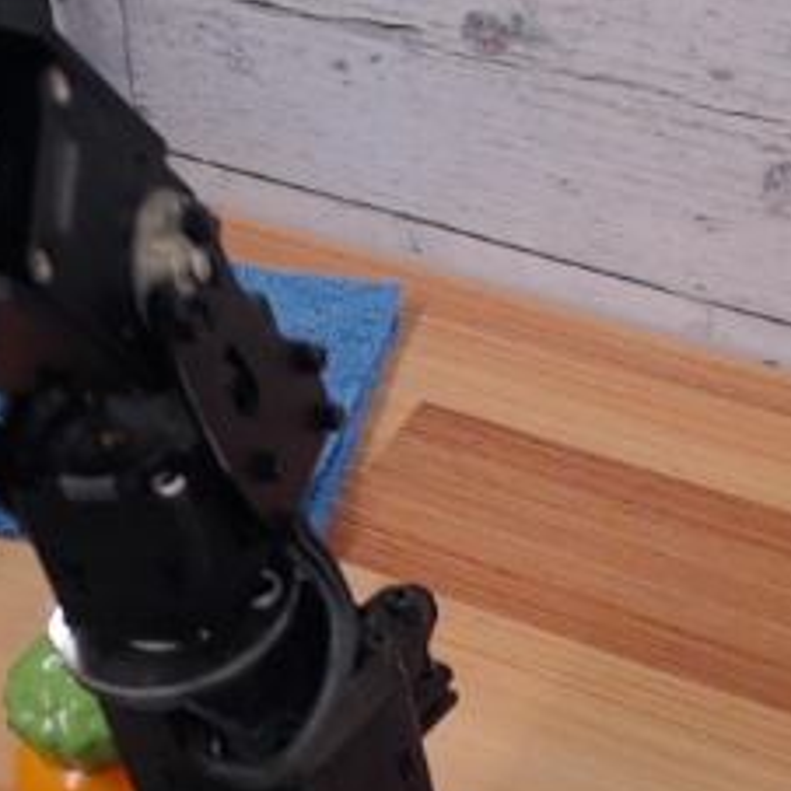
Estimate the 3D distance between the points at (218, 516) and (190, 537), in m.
0.008
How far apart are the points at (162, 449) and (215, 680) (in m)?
0.038
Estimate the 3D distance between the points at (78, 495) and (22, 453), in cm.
1.2
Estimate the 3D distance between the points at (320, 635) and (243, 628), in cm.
1.2
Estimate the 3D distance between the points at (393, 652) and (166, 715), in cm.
3.7
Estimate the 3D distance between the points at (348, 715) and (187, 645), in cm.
2.7
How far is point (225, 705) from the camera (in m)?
0.315
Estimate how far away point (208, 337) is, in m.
0.282
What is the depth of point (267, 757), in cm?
31.1
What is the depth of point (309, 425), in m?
0.324
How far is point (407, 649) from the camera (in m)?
0.375
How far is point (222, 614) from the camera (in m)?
0.317
